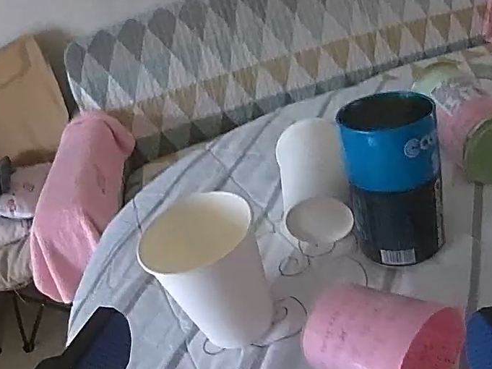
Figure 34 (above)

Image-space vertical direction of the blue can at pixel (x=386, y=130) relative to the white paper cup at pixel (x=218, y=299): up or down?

Up

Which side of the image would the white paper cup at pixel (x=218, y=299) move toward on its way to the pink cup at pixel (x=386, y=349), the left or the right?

Right

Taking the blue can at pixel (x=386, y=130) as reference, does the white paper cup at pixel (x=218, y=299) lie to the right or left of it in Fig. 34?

Left

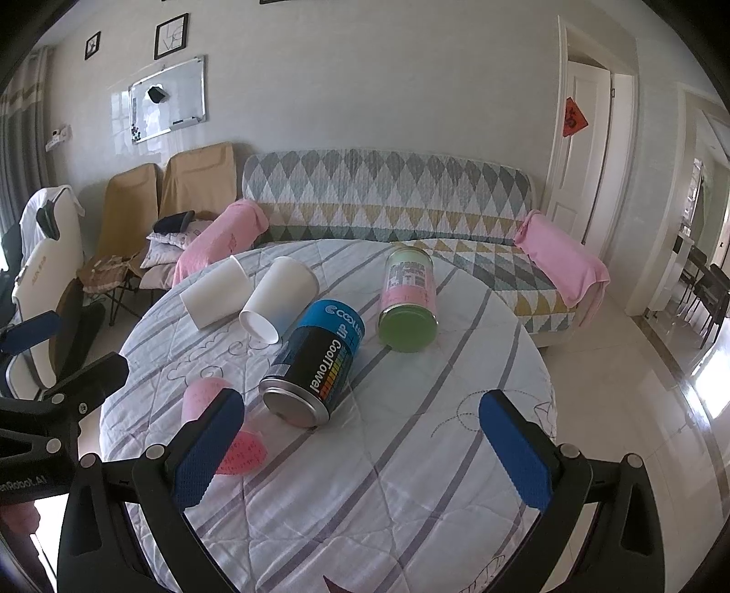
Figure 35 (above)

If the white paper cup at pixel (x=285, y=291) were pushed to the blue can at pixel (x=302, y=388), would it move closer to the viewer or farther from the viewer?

Closer

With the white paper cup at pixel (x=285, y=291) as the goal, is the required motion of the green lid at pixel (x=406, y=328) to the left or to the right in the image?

Left

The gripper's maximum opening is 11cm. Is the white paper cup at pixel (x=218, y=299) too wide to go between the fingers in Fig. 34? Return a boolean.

False

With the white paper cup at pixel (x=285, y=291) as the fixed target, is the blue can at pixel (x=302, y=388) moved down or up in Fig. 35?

Up

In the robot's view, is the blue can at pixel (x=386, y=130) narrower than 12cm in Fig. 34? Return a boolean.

True

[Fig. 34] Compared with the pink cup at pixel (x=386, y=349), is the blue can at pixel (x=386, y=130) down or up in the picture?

Up

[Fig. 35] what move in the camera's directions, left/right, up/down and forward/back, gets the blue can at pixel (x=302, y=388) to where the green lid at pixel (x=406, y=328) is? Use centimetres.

Right by 9.0cm, up by 4.0cm, forward by 8.8cm

